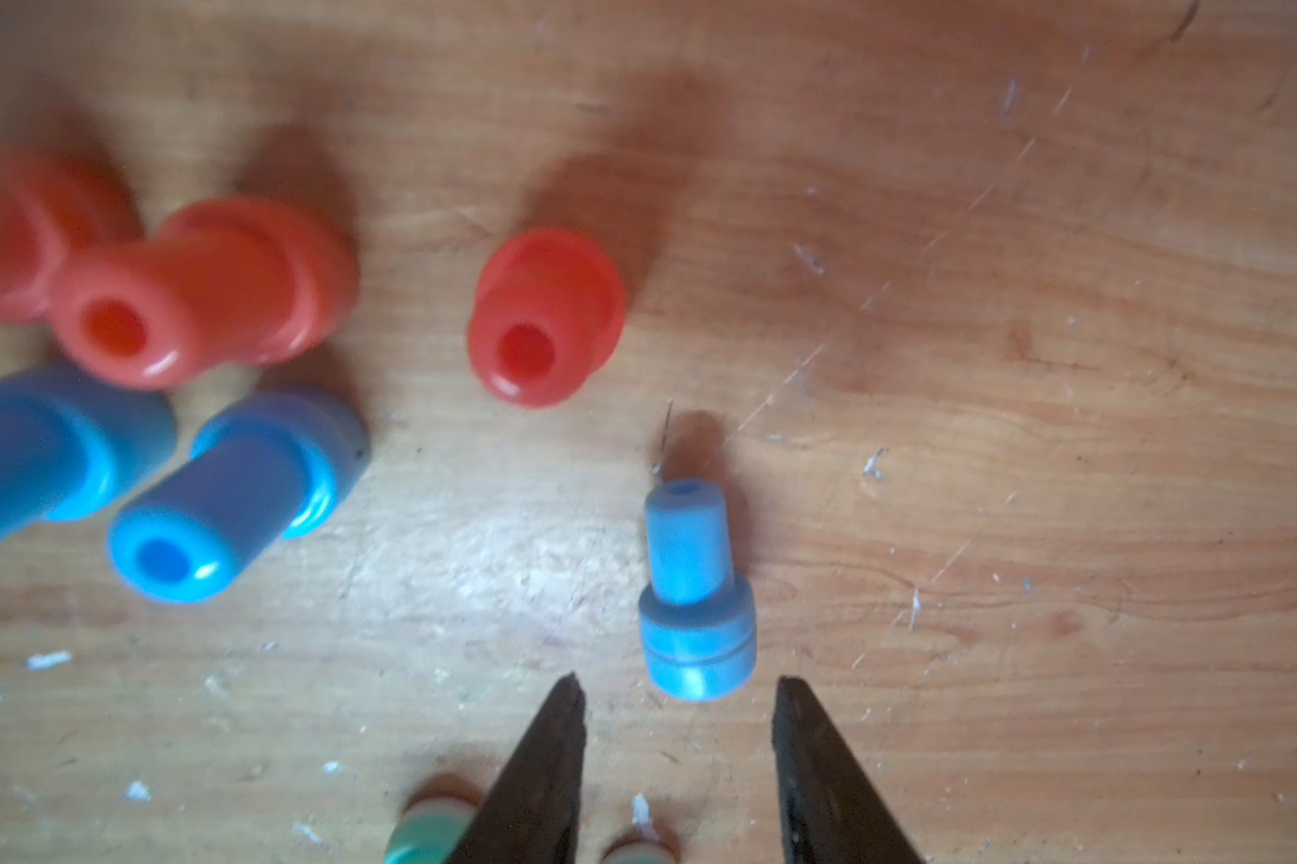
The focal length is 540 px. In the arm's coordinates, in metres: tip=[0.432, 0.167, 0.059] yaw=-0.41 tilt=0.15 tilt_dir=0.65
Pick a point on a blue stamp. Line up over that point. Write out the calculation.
Blue stamp: pixel (693, 593)
Where the gripper would land: (680, 628)
Offset right in the picture ≈ 0.003 m
Offset up in the picture ≈ 0.005 m
Picture right, in the arm's axes = (cos(yaw), sin(yaw)) = (cos(-0.41), sin(-0.41)) = (0.917, -0.399)
Picture up, in the arm's axes = (-sin(yaw), cos(yaw)) = (0.399, 0.917)
Move = offset right * picture right + offset up * picture up = 0.003 * (0.917, -0.399) + 0.005 * (0.399, 0.917) = (0.005, 0.003) m
Goal = tip + move = (0.432, 0.167) + (0.005, 0.003) = (0.437, 0.170) m
Length of the move = sqrt(0.005^2 + 0.003^2) = 0.006 m
Lined up to begin with (within 0.02 m)? 0.006 < 0.02, so yes
